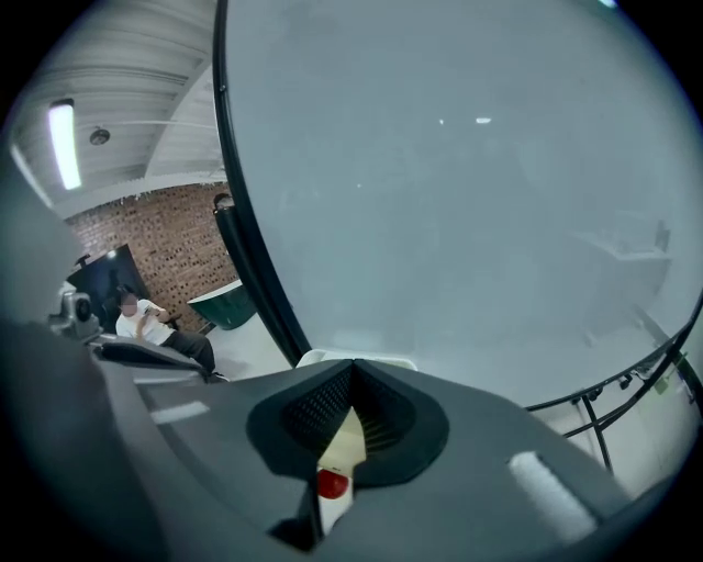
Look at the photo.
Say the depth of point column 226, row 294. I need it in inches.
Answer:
79.1 in
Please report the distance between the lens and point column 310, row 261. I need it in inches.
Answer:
4.7 in
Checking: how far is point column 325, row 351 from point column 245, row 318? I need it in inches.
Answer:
104.0 in
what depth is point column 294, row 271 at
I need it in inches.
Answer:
5.1 in
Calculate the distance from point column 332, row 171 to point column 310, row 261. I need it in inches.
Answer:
2.5 in
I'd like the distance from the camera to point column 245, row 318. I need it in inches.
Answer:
87.2 in
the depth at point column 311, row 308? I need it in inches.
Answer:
5.7 in
